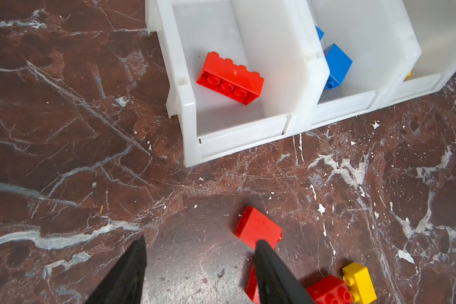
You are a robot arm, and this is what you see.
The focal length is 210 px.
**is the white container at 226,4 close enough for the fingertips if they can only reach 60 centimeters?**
Yes

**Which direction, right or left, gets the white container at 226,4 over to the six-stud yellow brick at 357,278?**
Right

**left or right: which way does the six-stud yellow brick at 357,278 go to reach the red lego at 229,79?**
Left

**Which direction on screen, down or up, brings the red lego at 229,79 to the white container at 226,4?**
Up

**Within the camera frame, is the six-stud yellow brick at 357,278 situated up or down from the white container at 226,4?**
Down

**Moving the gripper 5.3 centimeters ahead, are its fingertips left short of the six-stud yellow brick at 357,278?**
Yes

